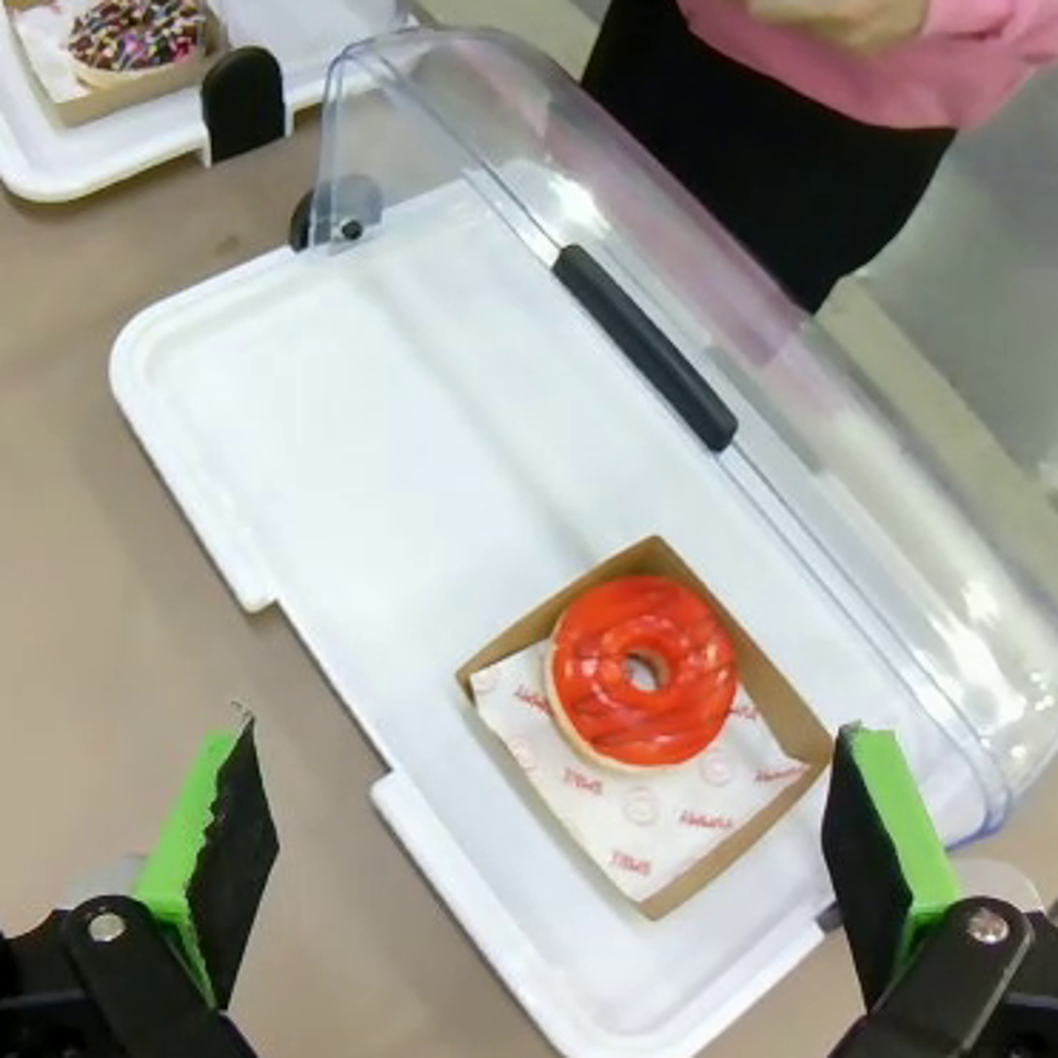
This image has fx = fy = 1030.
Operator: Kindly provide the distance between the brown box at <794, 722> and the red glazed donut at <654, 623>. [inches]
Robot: About 3.5 inches
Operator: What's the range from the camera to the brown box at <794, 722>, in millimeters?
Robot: About 484 millimeters
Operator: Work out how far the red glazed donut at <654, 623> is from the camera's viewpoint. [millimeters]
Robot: About 479 millimeters
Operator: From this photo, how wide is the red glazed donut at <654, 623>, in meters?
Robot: About 0.089 meters
